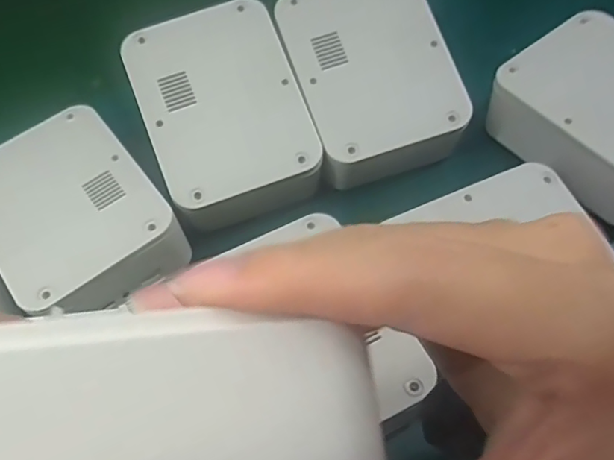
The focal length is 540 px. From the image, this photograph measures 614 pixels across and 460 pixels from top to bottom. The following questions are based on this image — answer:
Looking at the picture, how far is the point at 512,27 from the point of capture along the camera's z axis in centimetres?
55.1

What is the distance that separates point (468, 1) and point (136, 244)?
44.2 centimetres

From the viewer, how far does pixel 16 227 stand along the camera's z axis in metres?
0.317

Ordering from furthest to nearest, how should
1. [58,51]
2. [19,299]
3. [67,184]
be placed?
1. [58,51]
2. [67,184]
3. [19,299]

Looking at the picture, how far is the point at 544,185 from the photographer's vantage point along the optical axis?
0.330m

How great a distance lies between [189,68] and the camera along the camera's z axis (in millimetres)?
360

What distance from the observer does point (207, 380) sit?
0.085m

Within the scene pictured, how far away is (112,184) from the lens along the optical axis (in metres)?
0.327

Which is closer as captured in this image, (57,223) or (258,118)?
(57,223)

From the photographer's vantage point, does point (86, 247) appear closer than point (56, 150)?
Yes

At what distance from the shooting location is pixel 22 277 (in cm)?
29.7

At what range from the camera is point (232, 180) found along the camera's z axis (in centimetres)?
33.8

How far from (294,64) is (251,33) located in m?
0.035

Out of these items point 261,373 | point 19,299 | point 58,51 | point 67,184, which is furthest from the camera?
point 58,51

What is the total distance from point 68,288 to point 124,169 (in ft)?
0.269

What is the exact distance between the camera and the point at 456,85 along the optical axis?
360 mm

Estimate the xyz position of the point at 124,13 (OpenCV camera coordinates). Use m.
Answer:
(-0.173, -0.201, 0.544)

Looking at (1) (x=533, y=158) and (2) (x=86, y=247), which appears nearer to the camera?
(2) (x=86, y=247)

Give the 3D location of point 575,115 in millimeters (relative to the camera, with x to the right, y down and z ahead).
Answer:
(163, -68, 340)

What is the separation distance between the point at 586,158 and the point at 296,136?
176mm

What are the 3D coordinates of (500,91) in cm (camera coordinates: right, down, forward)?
(12.5, -8.8, 36.6)

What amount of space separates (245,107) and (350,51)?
0.260ft

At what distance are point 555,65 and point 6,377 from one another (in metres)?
0.372
